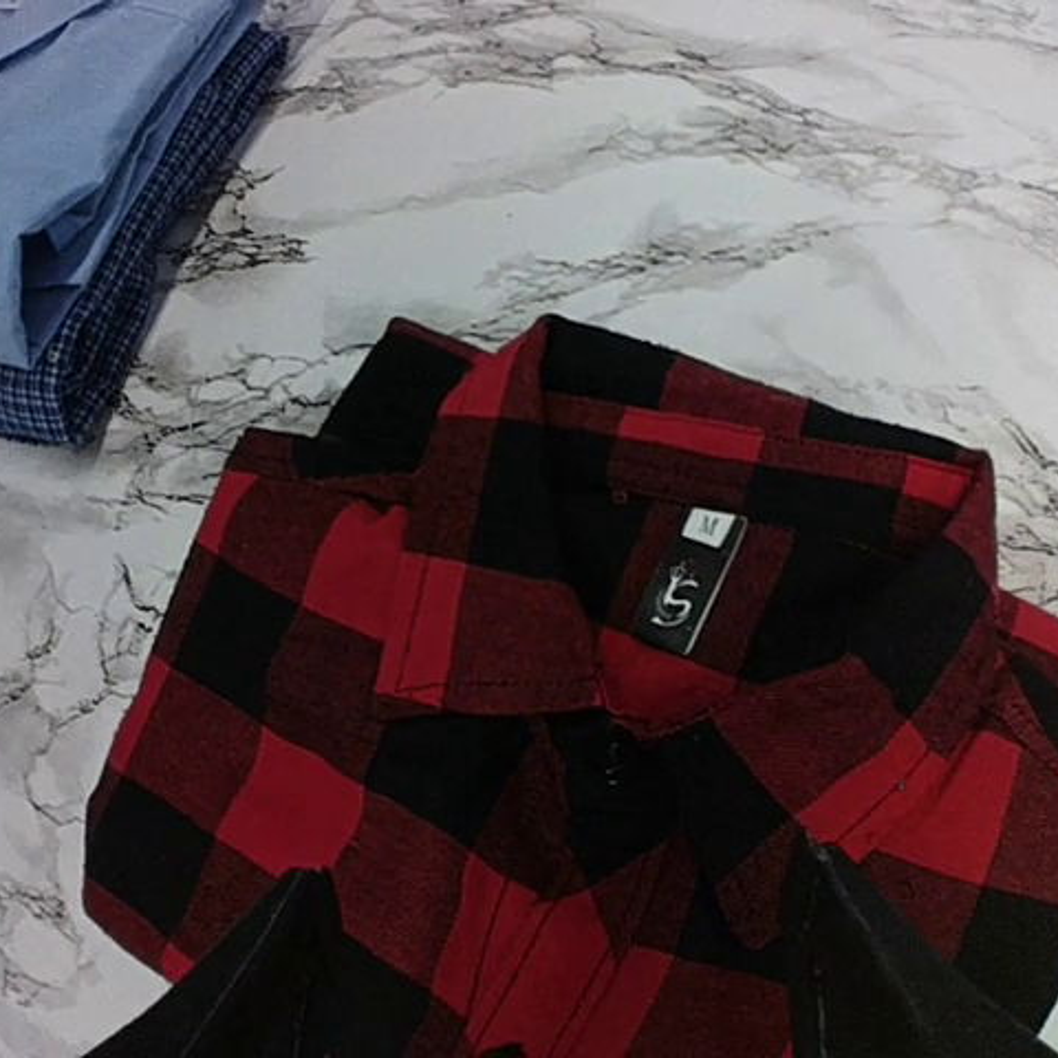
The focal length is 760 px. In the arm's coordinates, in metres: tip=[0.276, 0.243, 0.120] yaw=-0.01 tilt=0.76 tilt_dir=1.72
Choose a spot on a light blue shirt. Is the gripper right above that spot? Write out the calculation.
Light blue shirt: pixel (12, 126)
Going straight down, the gripper lands at: (593, 838)
Offset right in the image ≈ -0.208 m
Offset up in the image ≈ 0.238 m
Image right, in the arm's axes = (cos(yaw), sin(yaw)) = (cos(-0.01), sin(-0.01)) = (1.000, -0.010)
Image up, in the arm's axes = (-sin(yaw), cos(yaw)) = (0.010, 1.000)
Move = offset right × image right + offset up × image up = -0.208 × (1.000, -0.010) + 0.238 × (0.010, 1.000) = (-0.206, 0.240) m
New position = tip + move = (0.276, 0.243) + (-0.206, 0.240) = (0.070, 0.483) m
Length of the move = √((-0.206)² + 0.240²) = 0.316 m
Lined up (within 0.02 m)? 0.316 ≥ 0.02, so no
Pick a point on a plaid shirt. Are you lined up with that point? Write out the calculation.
Plaid shirt: pixel (404, 693)
Going straight down, the gripper lands at: (593, 838)
Offset right in the image ≈ -0.046 m
Offset up in the image ≈ 0.037 m
Image right, in the arm's axes = (cos(yaw), sin(yaw)) = (cos(-0.01), sin(-0.01)) = (1.000, -0.010)
Image up, in the arm's axes = (-sin(yaw), cos(yaw)) = (0.010, 1.000)
Move = offset right × image right + offset up × image up = -0.046 × (1.000, -0.010) + 0.037 × (0.010, 1.000) = (-0.046, 0.037) m
New position = tip + move = (0.276, 0.243) + (-0.046, 0.037) = (0.230, 0.280) m
Length of the move = √((-0.046)² + 0.037²) = 0.059 m
Lined up (within 0.02 m)? 0.059 ≥ 0.02, so no
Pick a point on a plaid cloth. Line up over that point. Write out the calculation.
Plaid cloth: pixel (51, 402)
Going straight down, the gripper lands at: (593, 838)
Offset right in the image ≈ -0.189 m
Offset up in the image ≈ 0.136 m
Image right, in the arm's axes = (cos(yaw), sin(yaw)) = (cos(-0.01), sin(-0.01)) = (1.000, -0.010)
Image up, in the arm's axes = (-sin(yaw), cos(yaw)) = (0.010, 1.000)
Move = offset right × image right + offset up × image up = -0.189 × (1.000, -0.010) + 0.136 × (0.010, 1.000) = (-0.188, 0.138) m
New position = tip + move = (0.276, 0.243) + (-0.188, 0.138) = (0.088, 0.381) m
Length of the move = √((-0.188)² + 0.138²) = 0.233 m
Lined up before moving (within 0.02 m)? 0.233 ≥ 0.02, so no
